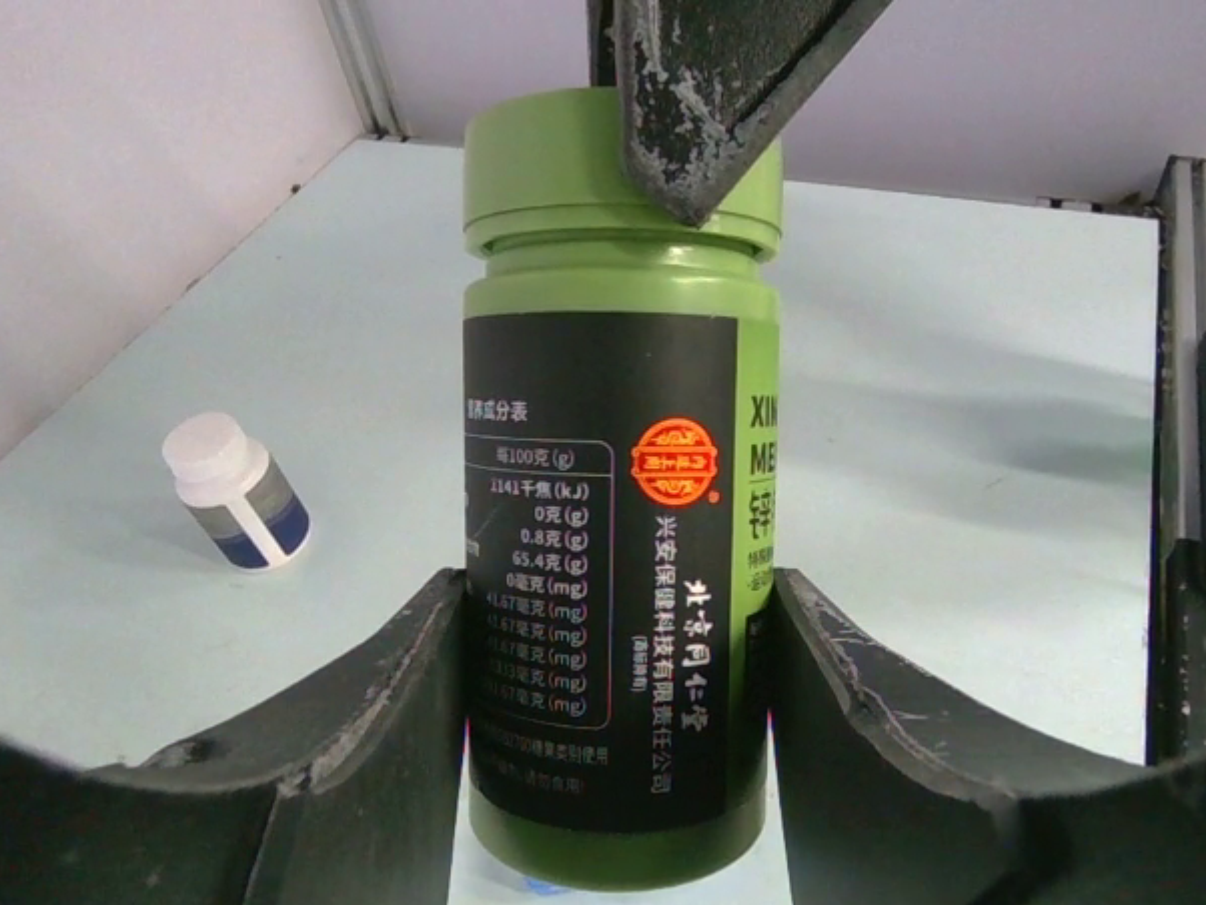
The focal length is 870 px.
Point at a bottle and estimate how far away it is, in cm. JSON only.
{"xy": [620, 309], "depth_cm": 11.6}
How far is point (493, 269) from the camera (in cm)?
12.7
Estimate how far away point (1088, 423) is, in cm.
50.0
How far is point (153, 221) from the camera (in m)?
0.673
